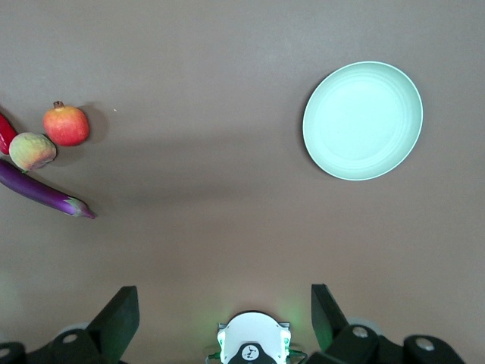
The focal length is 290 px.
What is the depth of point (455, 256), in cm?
65.6
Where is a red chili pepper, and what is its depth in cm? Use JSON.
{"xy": [7, 133], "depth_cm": 61.1}
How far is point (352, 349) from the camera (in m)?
0.094
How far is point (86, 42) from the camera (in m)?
0.564
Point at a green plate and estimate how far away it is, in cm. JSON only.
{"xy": [362, 117], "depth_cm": 57.2}
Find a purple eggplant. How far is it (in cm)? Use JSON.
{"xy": [17, 181], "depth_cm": 62.3}
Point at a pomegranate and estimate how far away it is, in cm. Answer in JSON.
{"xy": [66, 125], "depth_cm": 55.2}
